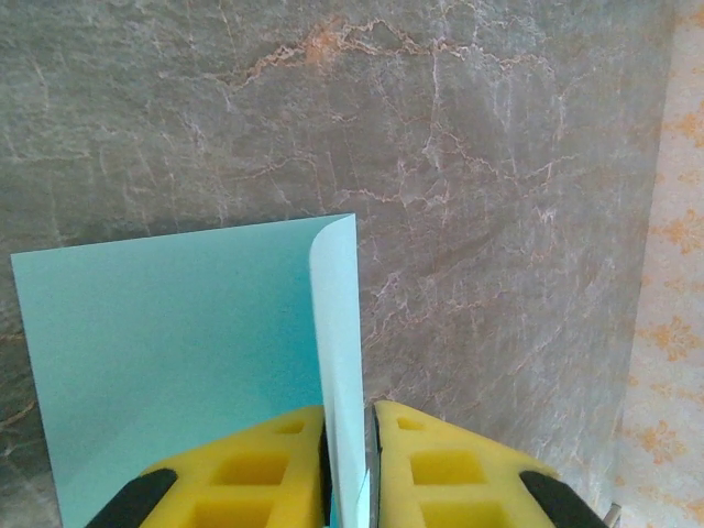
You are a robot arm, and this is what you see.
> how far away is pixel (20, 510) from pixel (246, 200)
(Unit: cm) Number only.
8.3
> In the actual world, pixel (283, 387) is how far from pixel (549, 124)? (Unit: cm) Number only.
23.4
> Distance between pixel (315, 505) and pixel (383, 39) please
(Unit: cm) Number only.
14.3
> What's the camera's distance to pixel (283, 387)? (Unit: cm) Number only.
12.7
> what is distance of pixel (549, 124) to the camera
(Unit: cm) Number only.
26.5
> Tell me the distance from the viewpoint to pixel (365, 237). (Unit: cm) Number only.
15.3
